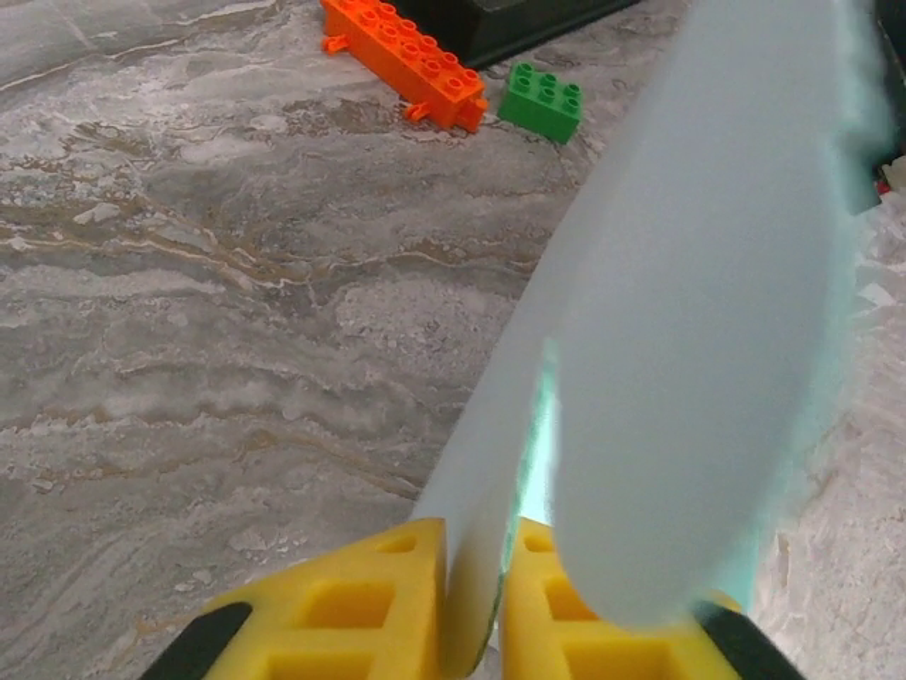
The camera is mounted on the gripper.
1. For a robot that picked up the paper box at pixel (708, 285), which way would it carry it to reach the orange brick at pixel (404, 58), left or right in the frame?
left
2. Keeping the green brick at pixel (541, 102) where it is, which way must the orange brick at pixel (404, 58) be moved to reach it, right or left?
right
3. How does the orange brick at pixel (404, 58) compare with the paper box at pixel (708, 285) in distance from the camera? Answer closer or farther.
farther
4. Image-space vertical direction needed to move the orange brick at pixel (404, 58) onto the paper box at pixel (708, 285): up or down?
down
